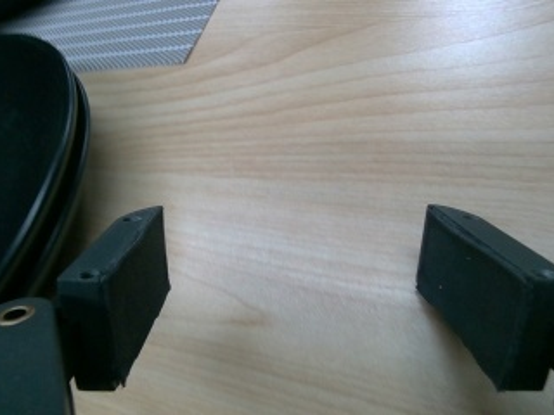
[request] Is the gap between the camera and the spot at column 411, row 210 smaller than 0.2 m?
[reply] Yes
[request] Please give distance of the spot at column 411, row 210 from the spot at column 141, row 78.
[reply] 0.156 m
[request] Estimate the camera's range to the spot at column 75, row 132.
[reply] 0.133 m
